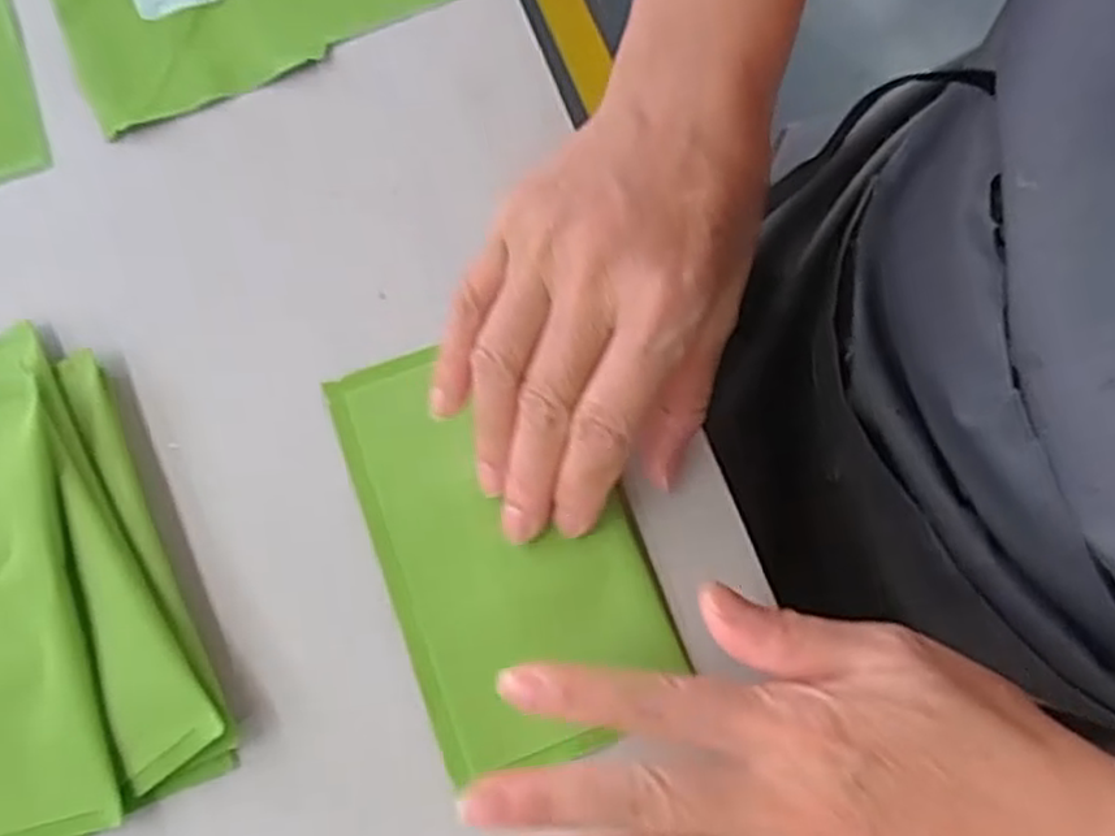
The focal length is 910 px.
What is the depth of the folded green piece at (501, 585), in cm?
31.6
